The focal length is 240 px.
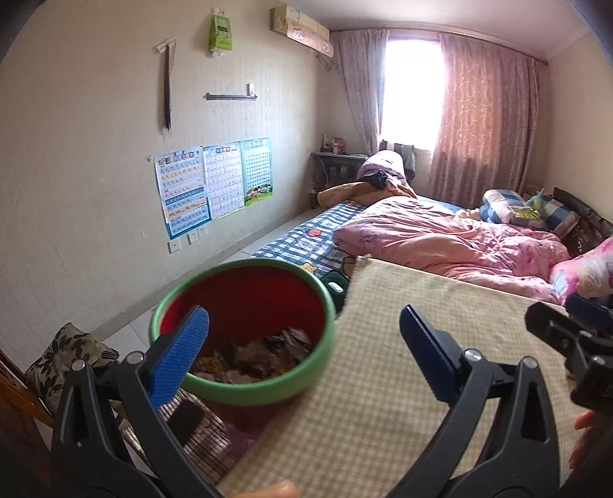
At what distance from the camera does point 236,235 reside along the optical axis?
2.05 m

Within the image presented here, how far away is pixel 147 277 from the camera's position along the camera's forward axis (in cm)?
134.1

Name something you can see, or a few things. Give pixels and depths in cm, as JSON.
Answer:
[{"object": "table", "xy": [383, 402], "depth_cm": 21.3}]

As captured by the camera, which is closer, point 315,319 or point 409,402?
point 409,402

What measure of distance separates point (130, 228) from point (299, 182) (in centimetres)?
197.3

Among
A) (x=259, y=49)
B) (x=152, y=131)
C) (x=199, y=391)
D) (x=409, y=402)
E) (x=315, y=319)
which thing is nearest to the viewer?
(x=199, y=391)

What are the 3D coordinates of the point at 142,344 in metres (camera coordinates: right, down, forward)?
(-1.002, 0.641, 1.093)

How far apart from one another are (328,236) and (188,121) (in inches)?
47.77

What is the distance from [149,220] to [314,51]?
2.64 m

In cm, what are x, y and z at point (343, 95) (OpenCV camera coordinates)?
(48.9, -187.8, 263.0)

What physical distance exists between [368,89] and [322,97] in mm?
625

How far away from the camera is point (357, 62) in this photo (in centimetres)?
229.2

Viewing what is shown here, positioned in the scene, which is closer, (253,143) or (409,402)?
(409,402)

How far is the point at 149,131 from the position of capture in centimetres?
109.6

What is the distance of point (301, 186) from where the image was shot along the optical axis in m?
2.78

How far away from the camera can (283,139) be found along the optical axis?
7.447ft

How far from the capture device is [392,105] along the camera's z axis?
241.0 centimetres

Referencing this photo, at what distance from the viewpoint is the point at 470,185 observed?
2244mm
